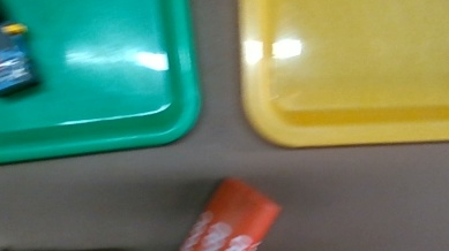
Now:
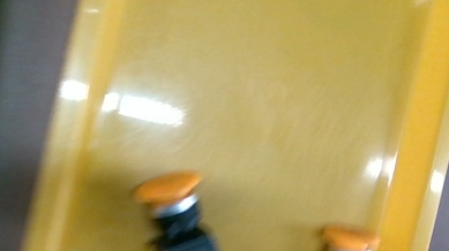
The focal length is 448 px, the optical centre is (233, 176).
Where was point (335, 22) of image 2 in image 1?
out of view
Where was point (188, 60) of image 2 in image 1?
out of view
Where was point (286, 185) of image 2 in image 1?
out of view
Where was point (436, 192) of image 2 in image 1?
out of view
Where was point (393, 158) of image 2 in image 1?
out of view
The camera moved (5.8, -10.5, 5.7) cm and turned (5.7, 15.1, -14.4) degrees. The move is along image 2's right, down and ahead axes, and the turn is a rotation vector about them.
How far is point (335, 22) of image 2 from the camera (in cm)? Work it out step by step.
Same point in image 1: out of view, so can't triangulate
Depth ≈ 31.8 cm
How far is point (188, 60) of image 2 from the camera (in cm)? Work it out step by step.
Same point in image 1: out of view, so can't triangulate
Depth ≈ 28.7 cm
